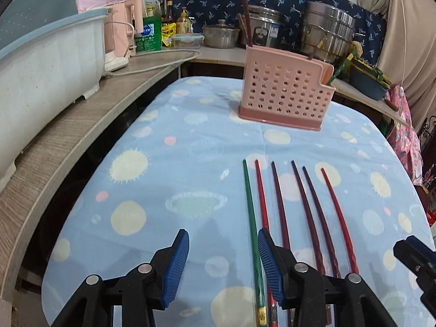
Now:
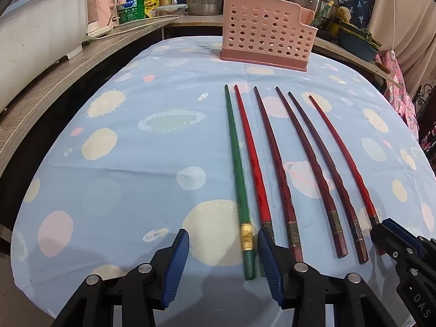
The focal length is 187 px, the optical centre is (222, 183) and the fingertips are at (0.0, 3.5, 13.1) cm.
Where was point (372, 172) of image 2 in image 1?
[368, 247]
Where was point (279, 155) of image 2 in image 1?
[289, 244]
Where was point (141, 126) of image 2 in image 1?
[169, 206]
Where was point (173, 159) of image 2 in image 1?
[201, 248]
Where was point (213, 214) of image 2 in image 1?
[236, 298]
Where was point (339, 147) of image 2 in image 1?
[341, 227]
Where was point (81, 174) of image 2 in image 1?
[113, 249]
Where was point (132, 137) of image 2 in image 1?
[160, 218]
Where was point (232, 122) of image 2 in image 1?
[251, 208]
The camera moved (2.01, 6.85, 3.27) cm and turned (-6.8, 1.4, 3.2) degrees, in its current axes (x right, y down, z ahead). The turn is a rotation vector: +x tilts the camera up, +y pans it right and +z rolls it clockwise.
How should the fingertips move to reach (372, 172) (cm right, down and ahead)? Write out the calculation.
Same point in image 1: (368, 247)
Lens distortion: too large to triangulate
Estimated depth ≈ 17.1 cm
Right of the camera ≈ 18.1 cm
Down from the camera ≈ -1.4 cm
From the fingertips = (right, down, depth) - fingertips = (18.1, -1.4, 17.1) - (0.0, 3.5, 13.1) = (18.1, -4.9, 4.0) cm
Is that point where the fingertips would close? no
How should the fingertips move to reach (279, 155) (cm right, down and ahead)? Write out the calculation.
Same point in image 1: (289, 244)
Lens distortion: too large to triangulate
Estimated depth ≈ 16.9 cm
Right of the camera ≈ 5.3 cm
Down from the camera ≈ -2.7 cm
From the fingertips = (right, down, depth) - fingertips = (5.3, -2.7, 16.9) - (0.0, 3.5, 13.1) = (5.3, -6.2, 3.8) cm
Is that point where the fingertips would close? no
